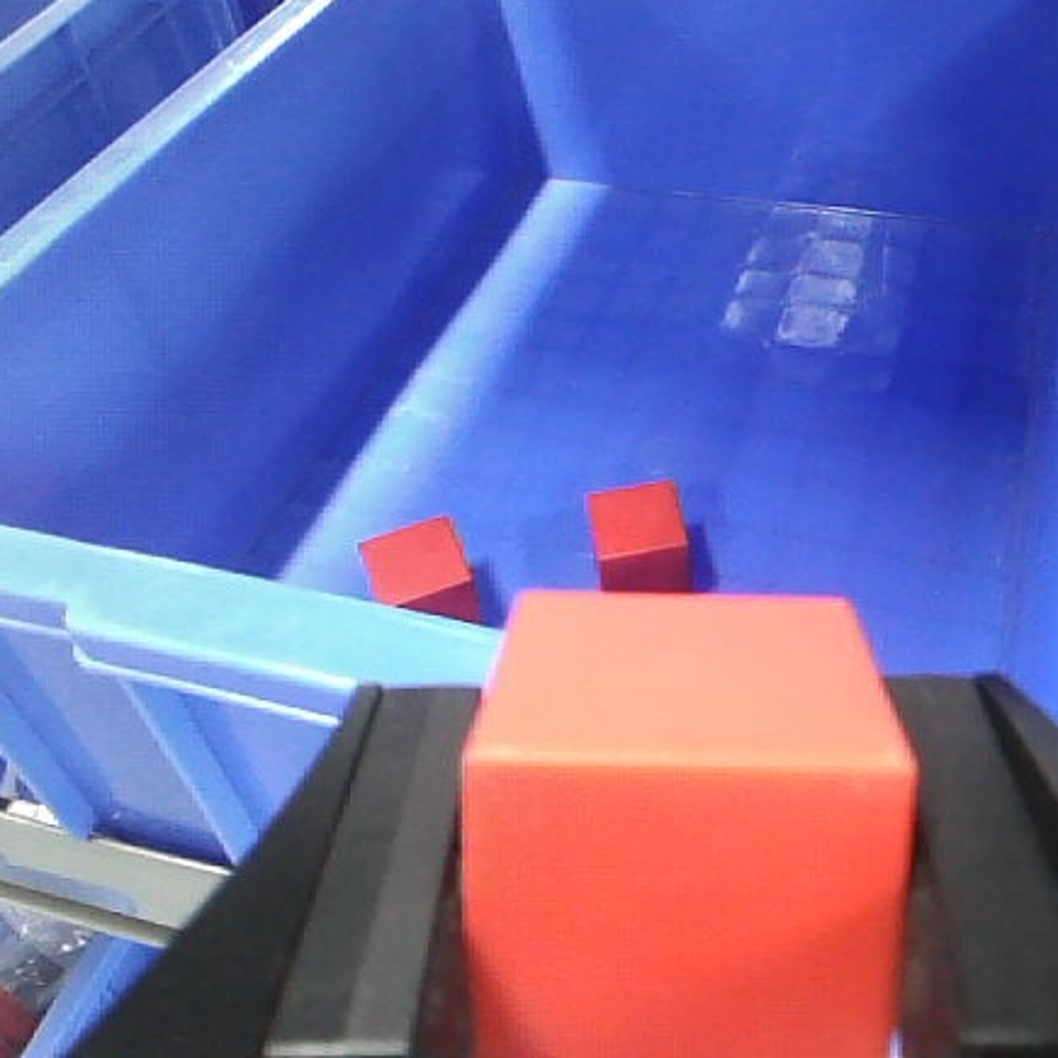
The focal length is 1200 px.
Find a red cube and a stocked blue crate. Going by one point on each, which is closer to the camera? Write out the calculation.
Red cube: at (689, 840), depth ≈ 8.6 cm
Stocked blue crate: at (142, 582), depth ≈ 26.9 cm
Comparison: 8.6 < 26.9
Closer to the camera: red cube
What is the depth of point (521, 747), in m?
0.08
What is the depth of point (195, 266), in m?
0.45
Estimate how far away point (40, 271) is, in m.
0.38
